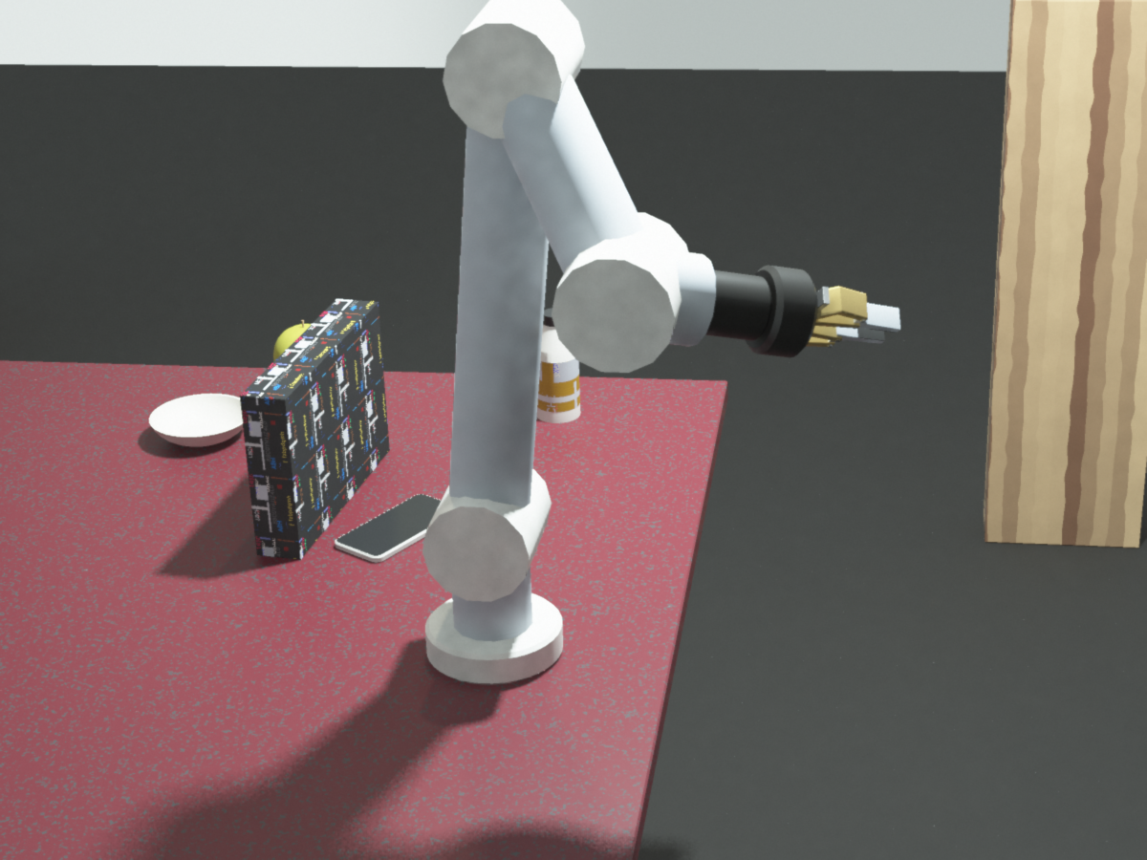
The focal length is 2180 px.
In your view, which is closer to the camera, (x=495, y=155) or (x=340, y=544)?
(x=495, y=155)

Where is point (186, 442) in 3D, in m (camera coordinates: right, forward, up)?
(-0.472, 2.658, -0.016)

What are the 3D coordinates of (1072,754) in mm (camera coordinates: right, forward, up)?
(795, 3468, -517)

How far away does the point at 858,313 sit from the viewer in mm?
1942

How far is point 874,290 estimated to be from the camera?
5.279m

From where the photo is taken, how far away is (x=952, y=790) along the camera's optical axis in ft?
11.119

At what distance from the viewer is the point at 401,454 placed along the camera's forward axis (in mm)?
2651

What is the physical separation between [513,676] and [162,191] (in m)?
4.228

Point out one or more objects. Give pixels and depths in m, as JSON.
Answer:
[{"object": "box", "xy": [314, 427], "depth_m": 2.420}, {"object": "bowl", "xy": [198, 419], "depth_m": 2.747}]

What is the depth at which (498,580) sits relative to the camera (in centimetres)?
212.2

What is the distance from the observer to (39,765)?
6.770ft

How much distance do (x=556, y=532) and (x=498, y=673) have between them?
0.327 m

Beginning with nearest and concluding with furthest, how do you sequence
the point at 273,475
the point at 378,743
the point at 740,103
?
the point at 378,743 < the point at 273,475 < the point at 740,103

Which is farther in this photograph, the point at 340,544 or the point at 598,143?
the point at 340,544

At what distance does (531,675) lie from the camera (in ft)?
7.123

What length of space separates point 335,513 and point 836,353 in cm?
260.7

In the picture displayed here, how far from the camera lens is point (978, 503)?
4259 mm

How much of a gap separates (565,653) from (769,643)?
1.635 meters
